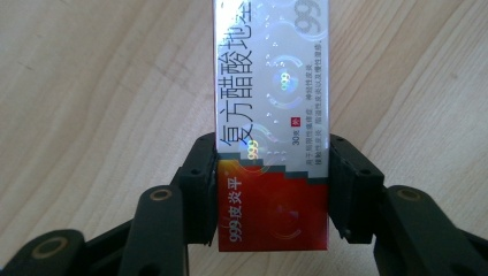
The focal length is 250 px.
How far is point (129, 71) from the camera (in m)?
0.135
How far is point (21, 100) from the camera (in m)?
0.139
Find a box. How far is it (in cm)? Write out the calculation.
Pixel: (272, 32)
Opposite edges: (217, 125), (329, 124)
Span in the image = √((329 - 217)² + (125 - 124)²) = 112 px
Physical span ≈ 4.0 cm
Depth = focal length · physical span / span in the image = 250 · 4.0 / 112 = 8.9 cm
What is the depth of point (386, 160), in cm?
12.8
